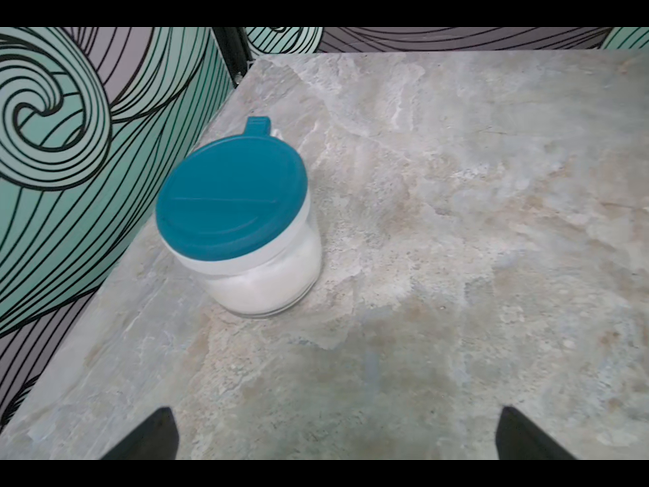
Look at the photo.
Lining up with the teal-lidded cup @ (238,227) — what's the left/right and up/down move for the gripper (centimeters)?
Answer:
The end effector points straight at the teal-lidded cup @ (238,227) after shifting 4.7 centimetres to the left and 1.4 centimetres up.
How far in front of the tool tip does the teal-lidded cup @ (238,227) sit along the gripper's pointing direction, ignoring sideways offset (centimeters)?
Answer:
The axial distance from the jaws to the teal-lidded cup @ (238,227) is 8.9 centimetres.
